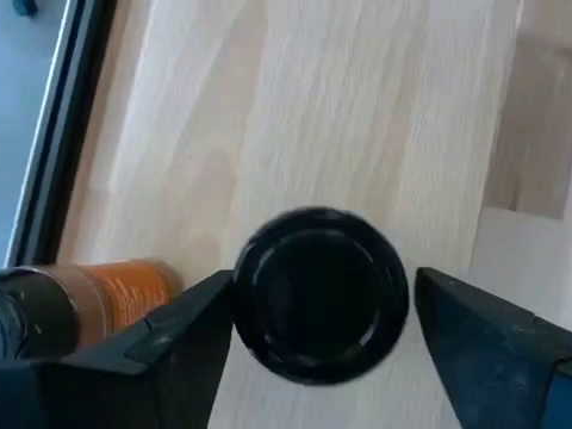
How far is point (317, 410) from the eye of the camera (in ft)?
0.633

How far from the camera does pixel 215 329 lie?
0.084 metres

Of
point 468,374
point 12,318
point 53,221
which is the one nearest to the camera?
point 468,374

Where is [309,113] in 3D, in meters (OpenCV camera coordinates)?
(0.012, -0.053, 0.205)

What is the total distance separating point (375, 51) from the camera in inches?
7.93

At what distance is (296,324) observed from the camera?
94 mm

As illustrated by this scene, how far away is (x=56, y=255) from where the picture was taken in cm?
27.5

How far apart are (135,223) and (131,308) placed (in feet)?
0.228

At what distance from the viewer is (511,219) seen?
0.224 metres

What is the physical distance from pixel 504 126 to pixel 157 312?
22.9 centimetres

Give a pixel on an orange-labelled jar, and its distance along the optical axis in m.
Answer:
(25, 311), 0.115 m

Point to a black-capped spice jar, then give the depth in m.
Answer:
[321,296], 0.094 m

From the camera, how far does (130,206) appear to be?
8.67 inches

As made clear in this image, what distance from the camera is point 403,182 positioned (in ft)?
0.636

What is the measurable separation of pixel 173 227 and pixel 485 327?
0.174 meters

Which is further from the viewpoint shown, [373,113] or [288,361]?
[373,113]

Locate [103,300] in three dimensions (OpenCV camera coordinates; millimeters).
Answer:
(-69, 33, 145)

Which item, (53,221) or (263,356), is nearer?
(263,356)

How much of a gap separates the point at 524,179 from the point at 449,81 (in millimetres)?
80
